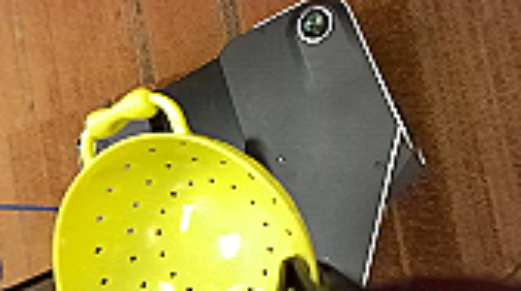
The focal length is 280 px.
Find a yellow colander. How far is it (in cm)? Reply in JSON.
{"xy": [181, 221], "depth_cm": 15.7}
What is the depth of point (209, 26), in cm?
81.5
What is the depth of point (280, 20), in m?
0.444
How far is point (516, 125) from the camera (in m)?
0.565
